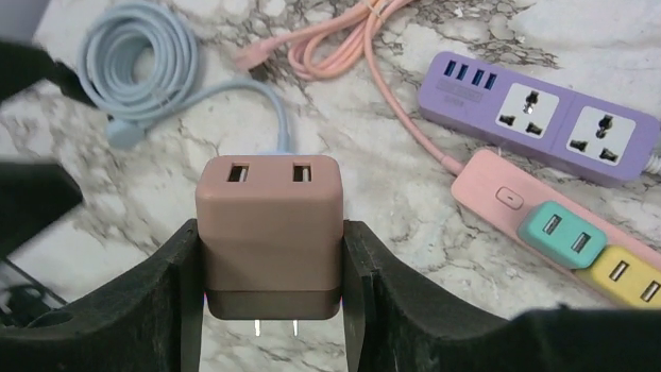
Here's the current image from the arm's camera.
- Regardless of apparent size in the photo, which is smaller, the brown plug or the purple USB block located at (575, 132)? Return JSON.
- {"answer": "brown plug"}
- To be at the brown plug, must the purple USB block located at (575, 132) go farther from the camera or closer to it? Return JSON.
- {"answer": "closer"}
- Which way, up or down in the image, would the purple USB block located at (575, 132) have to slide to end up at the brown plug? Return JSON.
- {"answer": "down"}
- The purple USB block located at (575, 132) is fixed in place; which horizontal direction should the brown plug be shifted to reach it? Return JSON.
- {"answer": "right"}
